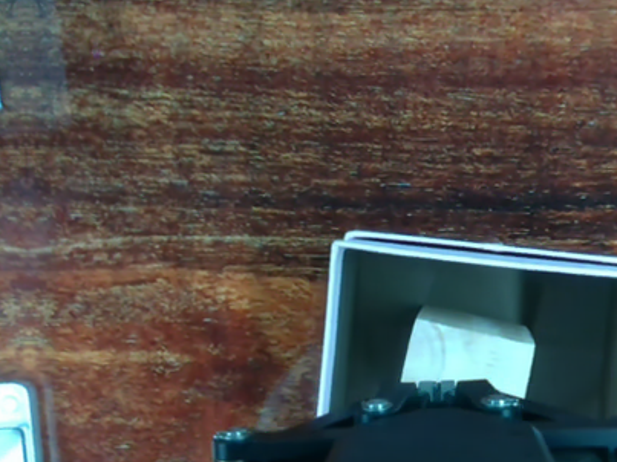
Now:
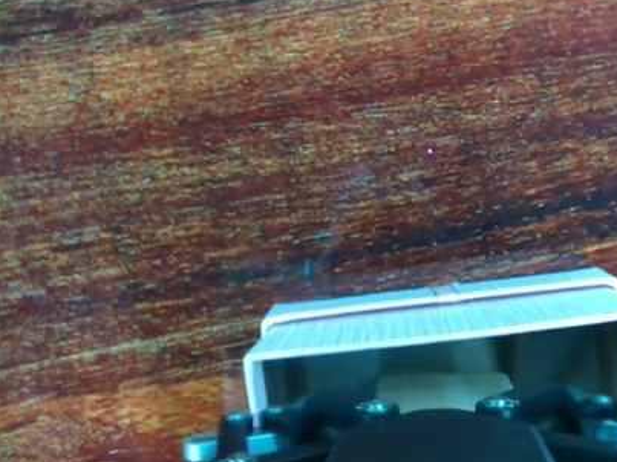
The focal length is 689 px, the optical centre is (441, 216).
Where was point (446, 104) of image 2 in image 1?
[522, 100]
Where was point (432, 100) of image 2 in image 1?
[512, 95]
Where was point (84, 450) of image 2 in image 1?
[185, 314]
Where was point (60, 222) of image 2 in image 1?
[210, 131]
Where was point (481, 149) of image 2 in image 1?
[543, 141]
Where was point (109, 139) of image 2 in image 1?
[261, 76]
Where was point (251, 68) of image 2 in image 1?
[378, 43]
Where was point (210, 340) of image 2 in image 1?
[301, 248]
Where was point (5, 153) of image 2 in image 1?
[182, 71]
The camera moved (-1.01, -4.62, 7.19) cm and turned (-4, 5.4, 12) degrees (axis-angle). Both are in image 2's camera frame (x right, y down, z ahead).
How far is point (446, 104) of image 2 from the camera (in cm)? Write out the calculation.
Same point in image 1: (522, 100)
Lens distortion: small
With the camera's turn undone = (522, 100) rotated by (4, -5.4, -12) degrees = (427, 43)
Parallax in y = 43 − 104 = -61 px
Pixels from centre = 43 − 216 = -173 px
Depth = (focal length × move down − pixels from centre × move ahead) / parallax = (689 × (-4.62) − (-173) × 7.19) / (-61) = (-3183.18 − (-1243.87)) / (-61) = -1939.31 / (-61) = 31.8 cm
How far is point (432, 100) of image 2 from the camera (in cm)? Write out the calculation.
Same point in image 1: (512, 95)
Lens distortion: small
With the camera's turn undone = (512, 95) rotated by (4, -5.4, -12) degrees = (416, 40)
Parallax in y = 40 − 100 = -60 px
Pixels from centre = 40 − 216 = -176 px
Depth = (focal length × move down − pixels from centre × move ahead) / parallax = (689 × (-4.62) − (-176) × 7.19) / (-60) = (-3183.18 − (-1265.44)) / (-60) = -1917.74 / (-60) = 32.0 cm
